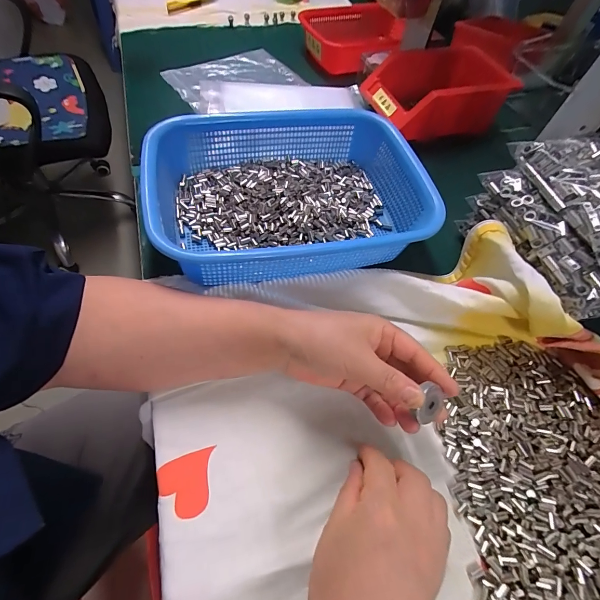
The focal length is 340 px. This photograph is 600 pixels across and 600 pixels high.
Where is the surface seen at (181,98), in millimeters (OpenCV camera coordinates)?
(-189, -322, 516)

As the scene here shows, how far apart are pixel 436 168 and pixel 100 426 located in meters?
0.57

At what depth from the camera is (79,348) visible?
0.24m

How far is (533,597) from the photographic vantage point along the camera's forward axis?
24.6 cm

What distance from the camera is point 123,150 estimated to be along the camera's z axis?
1.31m

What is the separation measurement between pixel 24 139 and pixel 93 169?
2.068ft

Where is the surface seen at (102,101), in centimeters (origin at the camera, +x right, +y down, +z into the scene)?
(-61.2, -61.6, 99.6)

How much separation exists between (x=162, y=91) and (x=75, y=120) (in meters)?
0.52

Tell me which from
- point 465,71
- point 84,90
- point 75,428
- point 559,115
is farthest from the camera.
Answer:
point 84,90

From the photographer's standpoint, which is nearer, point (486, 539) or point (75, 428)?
point (486, 539)

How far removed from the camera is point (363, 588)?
0.20 m

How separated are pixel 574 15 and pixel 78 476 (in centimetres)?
99.3

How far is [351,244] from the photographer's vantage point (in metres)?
0.30

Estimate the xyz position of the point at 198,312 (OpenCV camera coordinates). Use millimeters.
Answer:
(-80, 9, 266)

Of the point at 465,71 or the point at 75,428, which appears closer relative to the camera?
the point at 75,428

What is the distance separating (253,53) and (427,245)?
1.554ft

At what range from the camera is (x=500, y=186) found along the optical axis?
0.34 m

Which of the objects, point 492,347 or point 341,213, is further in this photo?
point 341,213

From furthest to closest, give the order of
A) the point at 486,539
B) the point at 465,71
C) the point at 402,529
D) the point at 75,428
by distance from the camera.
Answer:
the point at 465,71
the point at 75,428
the point at 486,539
the point at 402,529

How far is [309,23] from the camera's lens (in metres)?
0.62

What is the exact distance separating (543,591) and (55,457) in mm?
450

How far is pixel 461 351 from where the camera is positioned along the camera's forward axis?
34.2 cm

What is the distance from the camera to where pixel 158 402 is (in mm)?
286
